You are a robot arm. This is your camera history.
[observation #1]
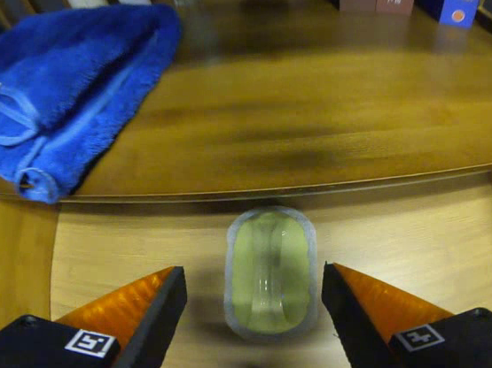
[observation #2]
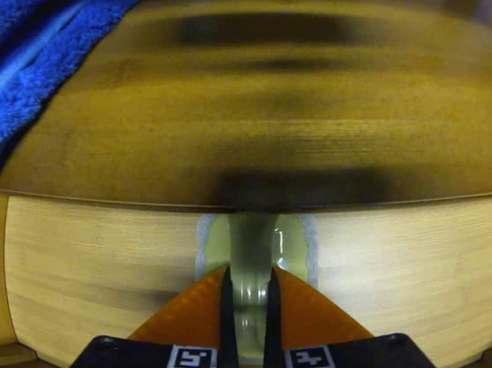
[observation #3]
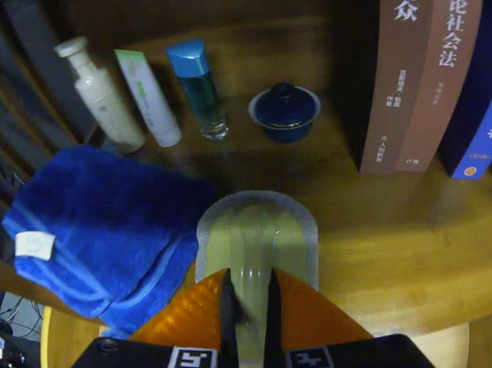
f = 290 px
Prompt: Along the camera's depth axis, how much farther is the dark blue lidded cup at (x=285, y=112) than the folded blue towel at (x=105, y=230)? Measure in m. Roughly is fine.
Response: From the camera, the dark blue lidded cup at (x=285, y=112) is more distant than the folded blue towel at (x=105, y=230) by 0.07 m.

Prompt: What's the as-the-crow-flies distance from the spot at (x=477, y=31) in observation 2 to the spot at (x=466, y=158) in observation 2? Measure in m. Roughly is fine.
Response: The spot at (x=477, y=31) in observation 2 and the spot at (x=466, y=158) in observation 2 are 0.11 m apart.

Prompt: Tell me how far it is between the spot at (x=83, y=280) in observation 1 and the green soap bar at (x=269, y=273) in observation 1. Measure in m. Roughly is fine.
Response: The straight-line distance between the spot at (x=83, y=280) in observation 1 and the green soap bar at (x=269, y=273) in observation 1 is 0.19 m.

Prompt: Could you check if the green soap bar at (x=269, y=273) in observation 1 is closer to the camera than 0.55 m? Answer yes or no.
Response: Yes.

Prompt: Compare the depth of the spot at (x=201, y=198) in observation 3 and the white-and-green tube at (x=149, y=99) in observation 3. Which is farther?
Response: Comparing the spot at (x=201, y=198) in observation 3 with the white-and-green tube at (x=149, y=99) in observation 3, the object at greater depth is the white-and-green tube at (x=149, y=99) in observation 3.

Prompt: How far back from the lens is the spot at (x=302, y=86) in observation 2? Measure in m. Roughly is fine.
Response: Looking through the camera, the spot at (x=302, y=86) in observation 2 is about 0.10 m away.

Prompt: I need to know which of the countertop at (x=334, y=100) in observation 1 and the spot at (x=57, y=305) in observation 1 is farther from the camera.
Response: Of the two, the countertop at (x=334, y=100) in observation 1 and the spot at (x=57, y=305) in observation 1, the farther is the spot at (x=57, y=305) in observation 1.

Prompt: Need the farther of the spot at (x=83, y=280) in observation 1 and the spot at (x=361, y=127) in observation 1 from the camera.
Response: Of the pair the spot at (x=83, y=280) in observation 1 and the spot at (x=361, y=127) in observation 1, the one farther out is the spot at (x=83, y=280) in observation 1.

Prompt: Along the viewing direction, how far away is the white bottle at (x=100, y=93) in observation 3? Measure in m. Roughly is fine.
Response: Relative to the camera, the white bottle at (x=100, y=93) in observation 3 sits at a depth of 0.28 m.

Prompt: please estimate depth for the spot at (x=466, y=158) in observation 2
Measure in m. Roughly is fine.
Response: Seen from the camera, the spot at (x=466, y=158) in observation 2 lies at a depth of 0.08 m.

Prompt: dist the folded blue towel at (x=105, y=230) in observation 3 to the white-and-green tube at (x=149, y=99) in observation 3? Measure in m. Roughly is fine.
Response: Straight-line distance, the folded blue towel at (x=105, y=230) in observation 3 to the white-and-green tube at (x=149, y=99) in observation 3: 0.17 m.

